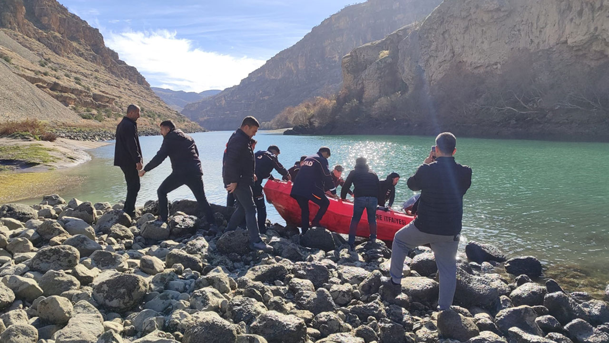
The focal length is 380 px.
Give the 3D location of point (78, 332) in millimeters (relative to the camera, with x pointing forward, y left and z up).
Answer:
(3080, 1846, -1313)

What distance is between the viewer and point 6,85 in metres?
49.3

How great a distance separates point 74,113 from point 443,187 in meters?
73.6

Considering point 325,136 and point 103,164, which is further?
point 325,136

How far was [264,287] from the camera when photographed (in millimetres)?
4512

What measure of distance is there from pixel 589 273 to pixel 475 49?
6782 centimetres

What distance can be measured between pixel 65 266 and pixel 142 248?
63.5 inches

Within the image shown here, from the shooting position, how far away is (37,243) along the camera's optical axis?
5.74 m

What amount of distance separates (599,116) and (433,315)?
50.1 m

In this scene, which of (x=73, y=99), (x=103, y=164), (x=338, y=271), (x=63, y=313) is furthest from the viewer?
(x=73, y=99)

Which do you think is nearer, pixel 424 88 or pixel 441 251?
pixel 441 251

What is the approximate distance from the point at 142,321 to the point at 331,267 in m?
3.03

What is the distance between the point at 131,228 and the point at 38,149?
70.8 feet

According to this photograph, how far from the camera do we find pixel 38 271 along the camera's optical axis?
4434mm

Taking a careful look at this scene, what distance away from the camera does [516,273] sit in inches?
260

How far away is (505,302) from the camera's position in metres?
5.10

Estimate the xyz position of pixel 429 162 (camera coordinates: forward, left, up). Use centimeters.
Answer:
(558, -185, 13)

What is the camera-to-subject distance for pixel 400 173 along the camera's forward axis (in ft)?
65.3

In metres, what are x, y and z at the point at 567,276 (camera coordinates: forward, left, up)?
(6.52, -4.56, -1.82)

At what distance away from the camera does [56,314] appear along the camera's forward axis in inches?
132

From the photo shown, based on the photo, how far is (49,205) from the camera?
29.8ft

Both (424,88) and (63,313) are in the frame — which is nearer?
(63,313)

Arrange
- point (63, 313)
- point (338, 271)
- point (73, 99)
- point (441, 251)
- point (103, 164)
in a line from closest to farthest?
point (63, 313)
point (441, 251)
point (338, 271)
point (103, 164)
point (73, 99)
